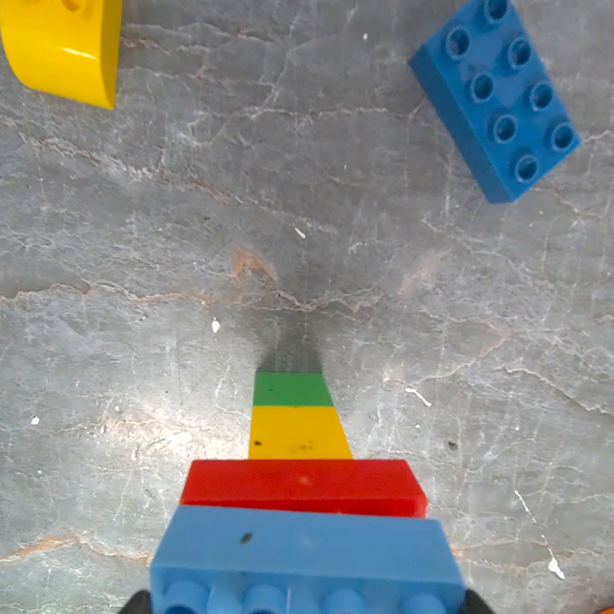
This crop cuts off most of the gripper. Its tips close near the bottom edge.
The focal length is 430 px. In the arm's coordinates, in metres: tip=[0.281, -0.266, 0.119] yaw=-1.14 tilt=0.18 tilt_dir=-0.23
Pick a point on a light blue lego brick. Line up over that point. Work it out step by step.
Light blue lego brick: at (302, 544)
Where the gripper would land: (304, 606)
Error right in the image ≈ -0.001 m
Error up in the image ≈ 0.016 m
Image right, in the arm's axes = (cos(yaw), sin(yaw)) = (cos(-1.14), sin(-1.14)) = (0.418, -0.909)
Image up, in the arm's axes = (-sin(yaw), cos(yaw)) = (0.909, 0.418)
Move = error right * image right + error up * image up = -0.001 * (0.418, -0.909) + 0.016 * (0.909, 0.418) = (0.014, 0.008) m
Target = tip + move = (0.281, -0.266) + (0.014, 0.008) = (0.295, -0.258) m
Length of the move = sqrt(0.014^2 + 0.008^2) = 0.016 m
Already lined up (within 0.02 m)? 0.016 < 0.02, so yes
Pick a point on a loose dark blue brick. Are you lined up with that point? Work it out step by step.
Loose dark blue brick: at (494, 91)
Where the gripper would land: (304, 606)
Error right in the image ≈ 0.079 m
Error up in the image ≈ 0.117 m
Image right, in the arm's axes = (cos(yaw), sin(yaw)) = (cos(-1.14), sin(-1.14)) = (0.418, -0.909)
Image up, in the arm's axes = (-sin(yaw), cos(yaw)) = (0.909, 0.418)
Move = error right * image right + error up * image up = 0.079 * (0.418, -0.909) + 0.117 * (0.909, 0.418) = (0.139, -0.023) m
Target = tip + move = (0.281, -0.266) + (0.139, -0.023) = (0.420, -0.289) m
Length of the move = sqrt(0.139^2 + (-0.023)^2) = 0.141 m
Lined up (within 0.02 m)? 0.141 >= 0.02, so no
